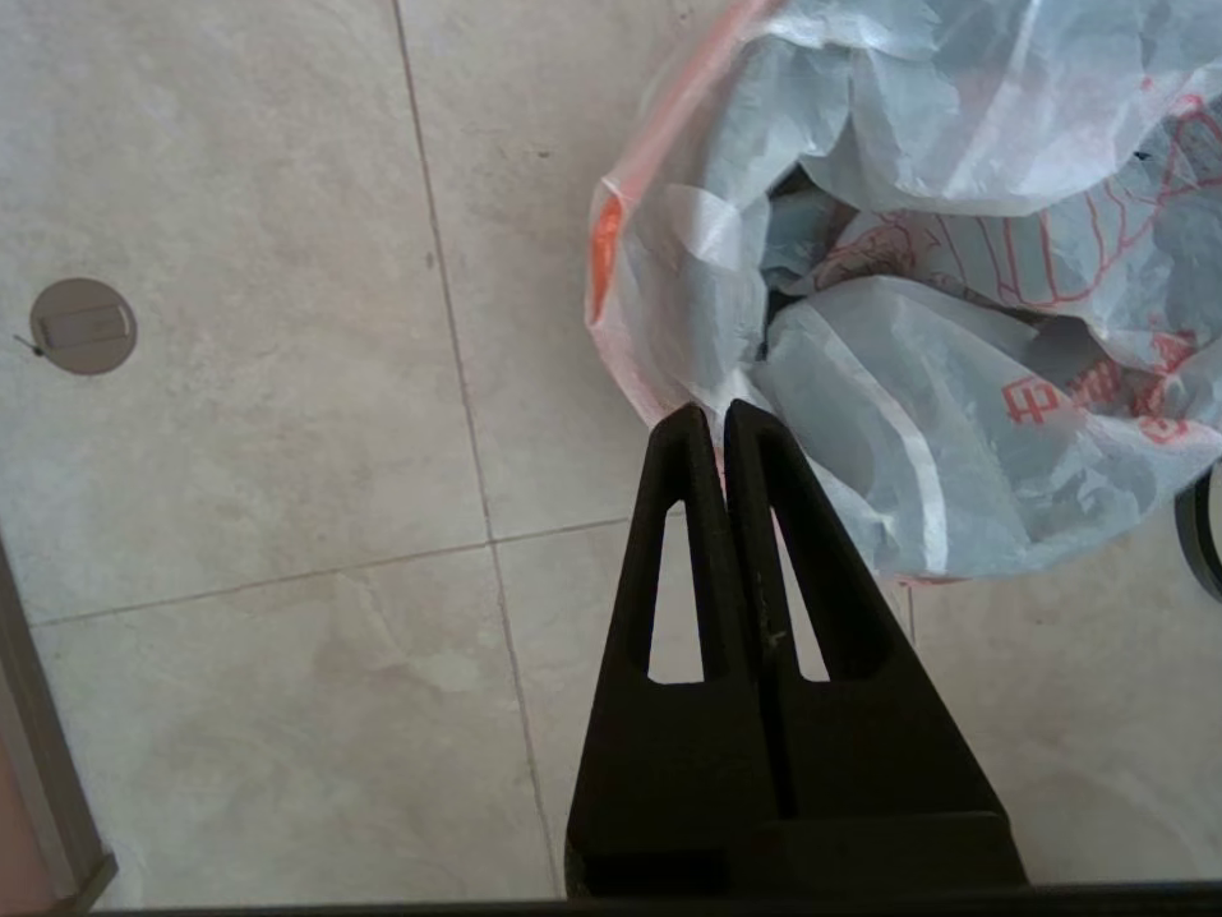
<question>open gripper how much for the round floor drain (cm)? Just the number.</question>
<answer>6.3</answer>
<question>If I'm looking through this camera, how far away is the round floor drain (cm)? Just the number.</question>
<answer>51.6</answer>
